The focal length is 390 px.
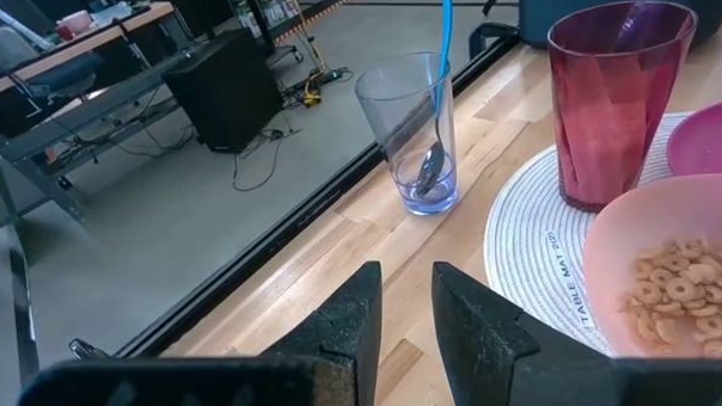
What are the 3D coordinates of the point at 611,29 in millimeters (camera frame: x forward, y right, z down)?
(302, 200, -139)

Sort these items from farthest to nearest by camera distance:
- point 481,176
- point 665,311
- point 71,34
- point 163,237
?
point 71,34 → point 163,237 → point 481,176 → point 665,311

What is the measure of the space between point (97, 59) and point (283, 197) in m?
2.184

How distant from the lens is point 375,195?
0.465 metres

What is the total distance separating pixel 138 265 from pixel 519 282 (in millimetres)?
2078

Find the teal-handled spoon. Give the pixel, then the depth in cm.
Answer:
(440, 99), 33.9 cm

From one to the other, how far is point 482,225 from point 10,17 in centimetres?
288.2

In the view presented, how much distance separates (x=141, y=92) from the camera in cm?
263.8

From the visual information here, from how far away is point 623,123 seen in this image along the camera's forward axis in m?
0.279

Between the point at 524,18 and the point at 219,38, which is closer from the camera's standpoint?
the point at 524,18

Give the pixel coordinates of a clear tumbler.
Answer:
(411, 134)

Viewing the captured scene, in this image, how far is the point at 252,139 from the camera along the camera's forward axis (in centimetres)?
261.7

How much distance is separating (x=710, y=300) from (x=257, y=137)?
2.602 metres

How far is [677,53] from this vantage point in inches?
9.71

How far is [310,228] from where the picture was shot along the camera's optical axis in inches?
17.98

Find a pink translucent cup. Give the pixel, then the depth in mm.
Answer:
[613, 93], 265 mm

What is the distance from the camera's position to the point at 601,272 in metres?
0.254

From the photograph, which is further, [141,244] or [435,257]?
[141,244]

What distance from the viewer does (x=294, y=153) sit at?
2.314 meters

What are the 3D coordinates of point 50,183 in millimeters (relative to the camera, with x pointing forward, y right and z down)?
(2444, -1934, -122)
